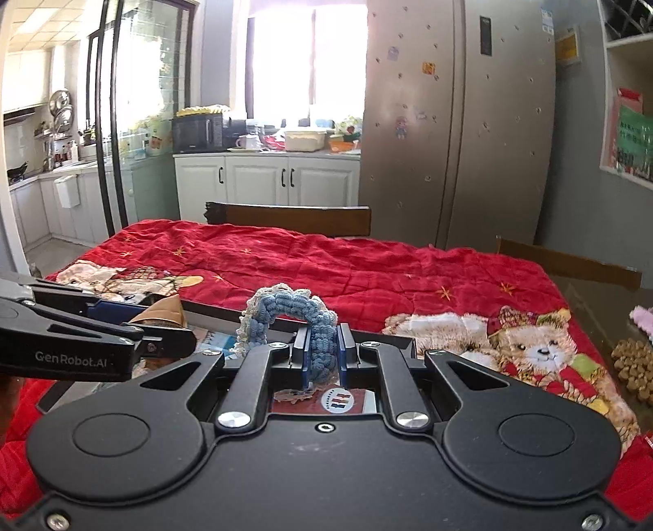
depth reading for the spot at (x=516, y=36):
34.8 in
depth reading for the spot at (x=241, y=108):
83.1 in
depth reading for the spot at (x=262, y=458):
1.8 in
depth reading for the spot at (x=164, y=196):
81.5 in
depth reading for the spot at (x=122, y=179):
64.8 in
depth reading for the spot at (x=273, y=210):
31.5 in
